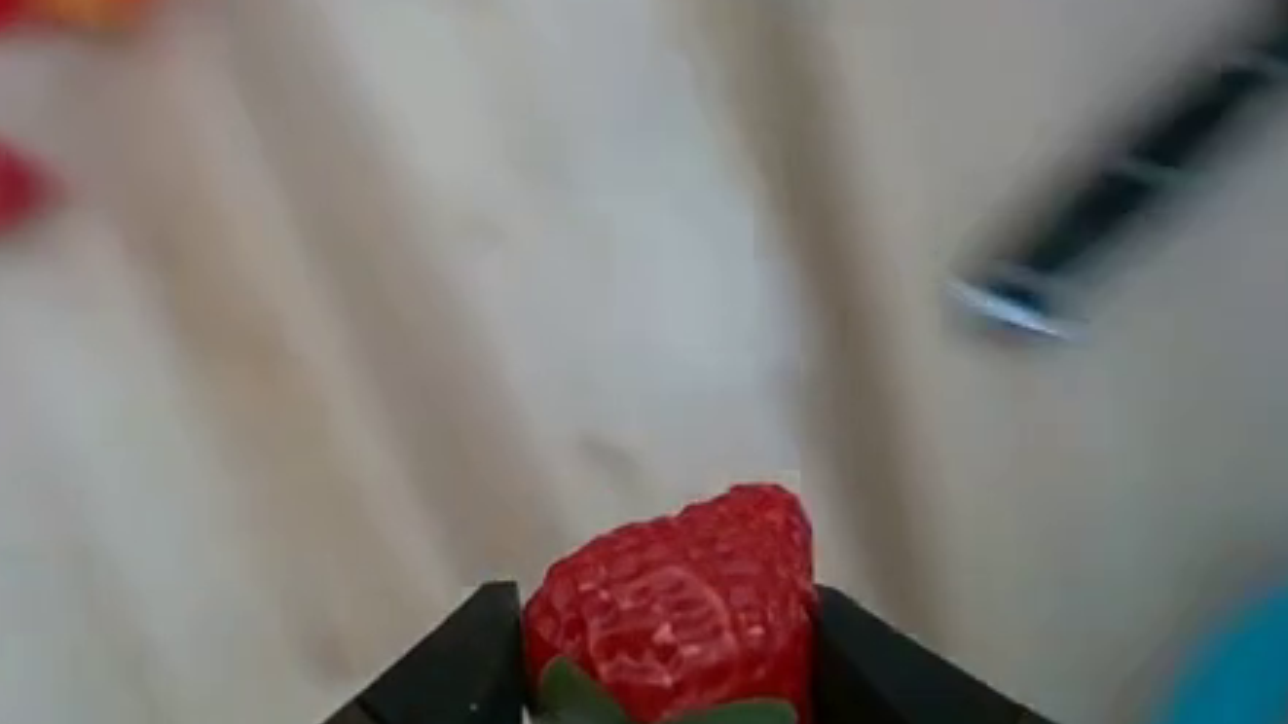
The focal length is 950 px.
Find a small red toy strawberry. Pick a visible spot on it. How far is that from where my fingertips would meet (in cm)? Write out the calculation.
Where the fingertips would meet: at (659, 621), depth ≈ 10.9 cm
Small red toy strawberry: at (667, 620), depth ≈ 8.9 cm
Ahead = object depth - fingertip depth = 8.9 - 10.9 = -2.0 cm
Right of the fingertips ≈ -0.1 cm
Down from the fingertips ≈ -0.3 cm
Straight-line distance = √(ahead² + right² + down²) = √((-2.0)² + (-0.1)² + (-0.3)²) = 2.0 cm
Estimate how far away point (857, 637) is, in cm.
8.9
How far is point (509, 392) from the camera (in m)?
0.276
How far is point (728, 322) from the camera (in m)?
0.277
